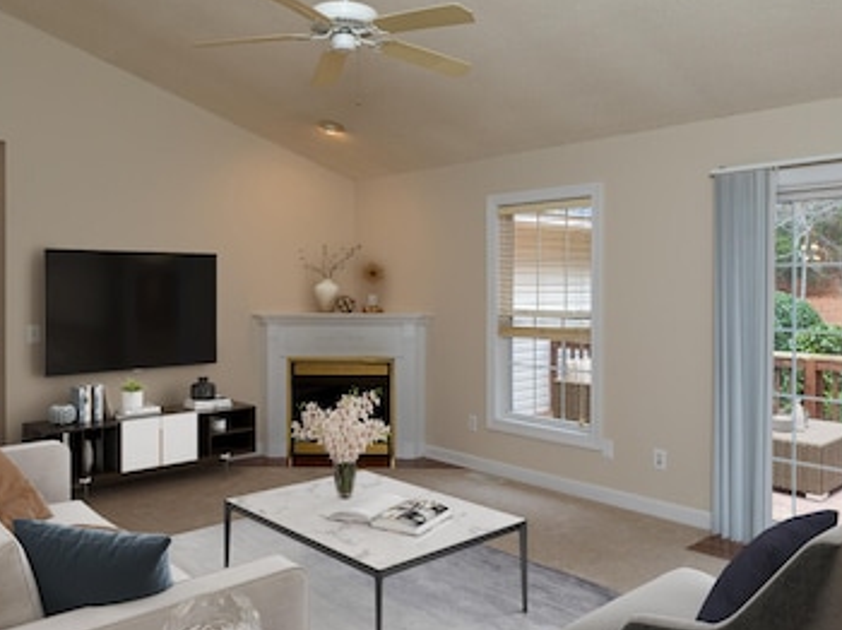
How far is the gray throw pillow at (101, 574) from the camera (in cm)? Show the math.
Opposite edges: (17, 540), (171, 540)
True span ~ 39.4 cm
Span in pixels = 171 - 17 = 154 px
Focal length ~ 760 px
Depth = focal length * true span / span in pixels = 760 * 39.4 / 154 = 194.4 cm
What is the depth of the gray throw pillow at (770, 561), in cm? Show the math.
Opposite edges: (696, 620), (824, 509)
True span ~ 44.0 cm
Span in pixels = sqrt((824 - 696)**2 + (620 - 509)**2) = 169 px
Depth = focal length * true span / span in pixels = 760 * 44.0 / 169 = 197.9 cm
